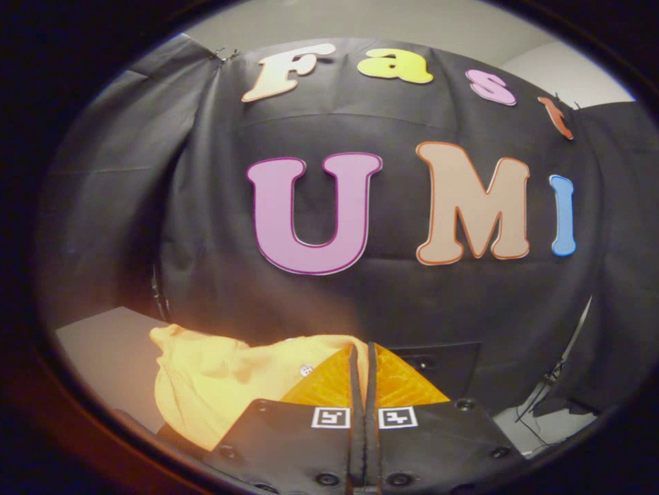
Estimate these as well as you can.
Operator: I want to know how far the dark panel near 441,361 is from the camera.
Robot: ~270 mm
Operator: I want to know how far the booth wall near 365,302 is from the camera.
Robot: ~474 mm
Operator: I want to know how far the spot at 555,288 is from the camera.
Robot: ~400 mm
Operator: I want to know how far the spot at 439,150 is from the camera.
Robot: ~383 mm
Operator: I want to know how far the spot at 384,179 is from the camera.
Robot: ~425 mm
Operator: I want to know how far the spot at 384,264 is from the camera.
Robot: ~452 mm
